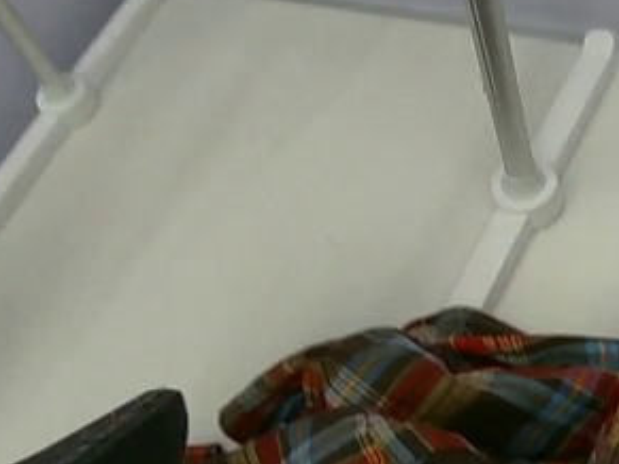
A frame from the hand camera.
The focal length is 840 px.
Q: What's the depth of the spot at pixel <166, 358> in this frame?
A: 28.1 in.
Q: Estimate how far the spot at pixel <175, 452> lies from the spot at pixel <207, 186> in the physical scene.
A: 26.6 in.
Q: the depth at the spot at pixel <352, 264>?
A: 28.0 in.
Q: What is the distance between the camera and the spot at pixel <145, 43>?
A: 38.7 in.
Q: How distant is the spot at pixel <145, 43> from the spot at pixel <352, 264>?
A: 16.6 in.
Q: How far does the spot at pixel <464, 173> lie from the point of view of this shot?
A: 28.7 in.
